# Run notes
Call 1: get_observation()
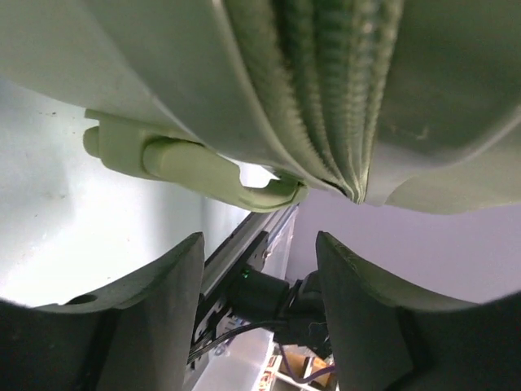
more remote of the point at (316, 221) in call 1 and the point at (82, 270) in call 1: the point at (316, 221) in call 1
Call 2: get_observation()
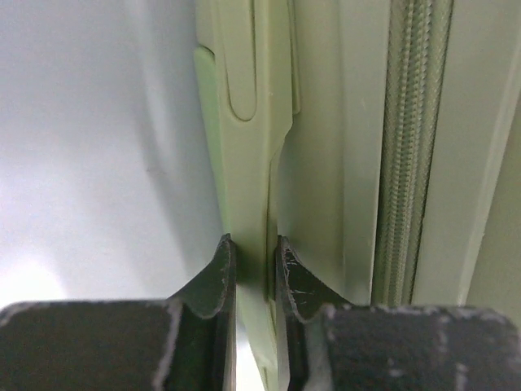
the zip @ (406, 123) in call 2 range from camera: 100 mm
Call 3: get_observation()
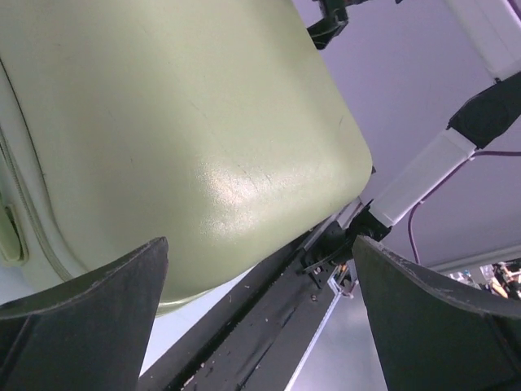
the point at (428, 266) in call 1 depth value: 628 mm
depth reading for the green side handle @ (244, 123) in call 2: 105 mm
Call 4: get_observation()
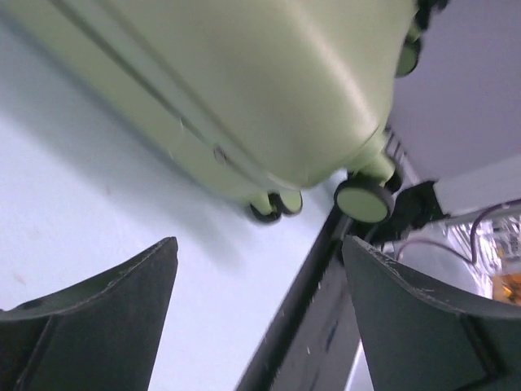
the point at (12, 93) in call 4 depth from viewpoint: 291 mm
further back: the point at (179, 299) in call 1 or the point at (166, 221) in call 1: the point at (166, 221) in call 1
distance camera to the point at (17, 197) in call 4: 273 mm
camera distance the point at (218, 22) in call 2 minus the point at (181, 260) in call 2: -91 mm
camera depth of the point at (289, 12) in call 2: 94 mm
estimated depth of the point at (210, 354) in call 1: 386 mm
